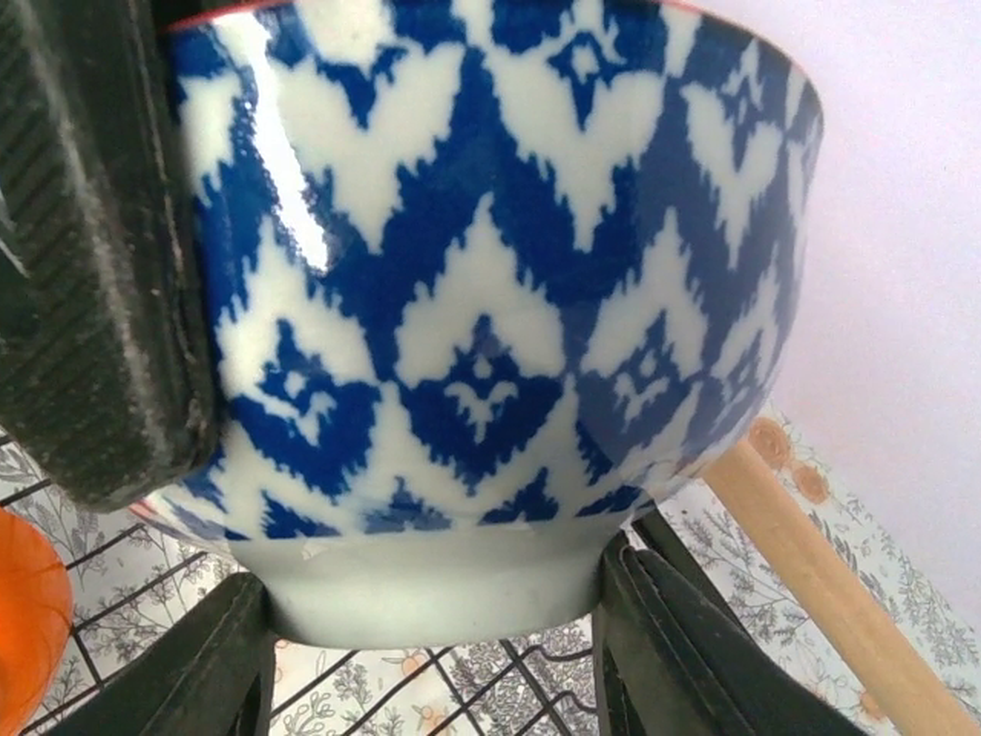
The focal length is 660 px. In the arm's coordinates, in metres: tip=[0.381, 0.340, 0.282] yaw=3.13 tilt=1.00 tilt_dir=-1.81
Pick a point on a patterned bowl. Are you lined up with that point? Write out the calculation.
Patterned bowl: at (477, 307)
Spot straight below the gripper: (422, 608)
Gap right in the image: about -0.012 m (measured in the arm's xy plane; from this camera angle, the point appears right of the landing spot)
Gap up in the image: about 0.014 m
Image right, in the arm's axes = (cos(yaw), sin(yaw)) = (cos(3.13), sin(3.13)) = (-1.000, 0.012)
Image up, in the arm's axes = (-sin(yaw), cos(yaw)) = (-0.012, -1.000)
Move = gap right * image right + gap up * image up = -0.012 * (-1.000, 0.012) + 0.014 * (-0.012, -1.000) = (0.012, -0.014) m
New position = tip + move = (0.381, 0.340) + (0.012, -0.014) = (0.393, 0.326) m
Length of the move = sqrt(0.012^2 + (-0.014)^2) = 0.018 m
Lined up (within 0.02 m)? 0.018 < 0.02, so yes
